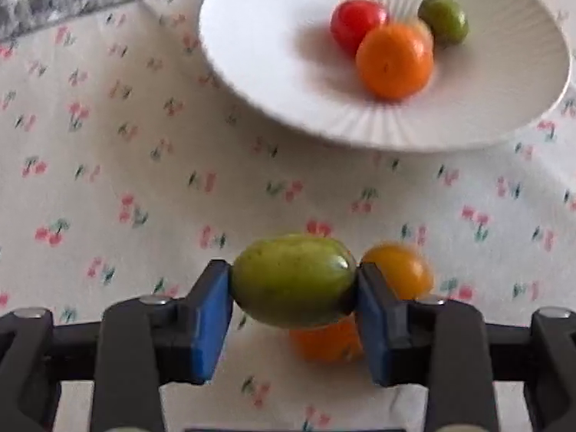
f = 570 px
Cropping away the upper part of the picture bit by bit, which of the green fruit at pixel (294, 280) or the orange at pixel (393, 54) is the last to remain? The green fruit
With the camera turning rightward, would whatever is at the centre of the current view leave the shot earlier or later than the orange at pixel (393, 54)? Earlier
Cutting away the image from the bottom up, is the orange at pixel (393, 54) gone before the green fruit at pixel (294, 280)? No
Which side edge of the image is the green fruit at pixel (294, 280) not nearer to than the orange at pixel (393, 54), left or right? Right
